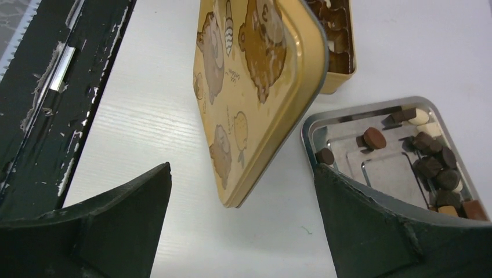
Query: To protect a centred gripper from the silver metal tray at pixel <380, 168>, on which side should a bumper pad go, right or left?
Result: right
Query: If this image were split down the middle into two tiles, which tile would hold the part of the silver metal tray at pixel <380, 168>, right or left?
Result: right
